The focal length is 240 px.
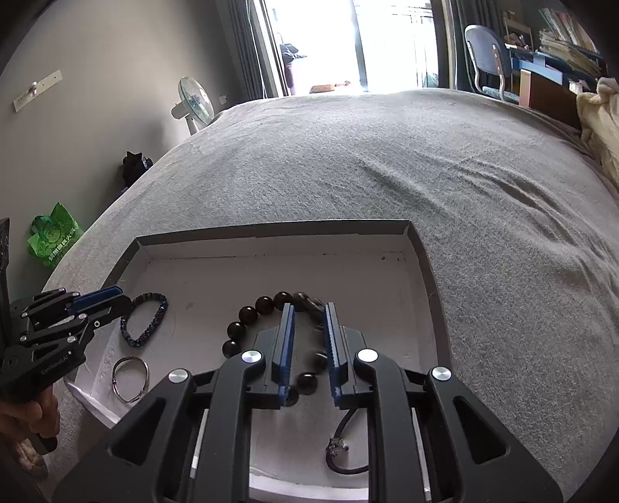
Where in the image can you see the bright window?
(387, 39)

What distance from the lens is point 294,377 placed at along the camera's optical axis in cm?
14.3

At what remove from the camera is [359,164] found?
0.32 metres

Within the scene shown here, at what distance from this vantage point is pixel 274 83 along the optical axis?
192.2 cm

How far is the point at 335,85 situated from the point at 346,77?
0.22m

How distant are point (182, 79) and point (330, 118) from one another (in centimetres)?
135.8

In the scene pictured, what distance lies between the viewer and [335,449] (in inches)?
4.10

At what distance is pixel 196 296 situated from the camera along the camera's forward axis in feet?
0.66

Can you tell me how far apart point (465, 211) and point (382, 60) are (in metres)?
2.44

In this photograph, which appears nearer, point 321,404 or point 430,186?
point 321,404

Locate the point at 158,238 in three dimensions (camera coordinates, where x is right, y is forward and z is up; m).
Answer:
(-0.163, 0.225, 0.017)

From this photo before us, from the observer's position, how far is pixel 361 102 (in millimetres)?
569

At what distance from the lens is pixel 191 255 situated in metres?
0.23

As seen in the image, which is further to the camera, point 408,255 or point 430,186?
point 430,186

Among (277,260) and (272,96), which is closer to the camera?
(277,260)

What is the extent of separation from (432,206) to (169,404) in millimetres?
271

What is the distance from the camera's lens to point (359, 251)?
200 mm

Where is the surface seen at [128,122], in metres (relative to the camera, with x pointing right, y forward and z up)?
(-1.161, 1.041, 0.859)
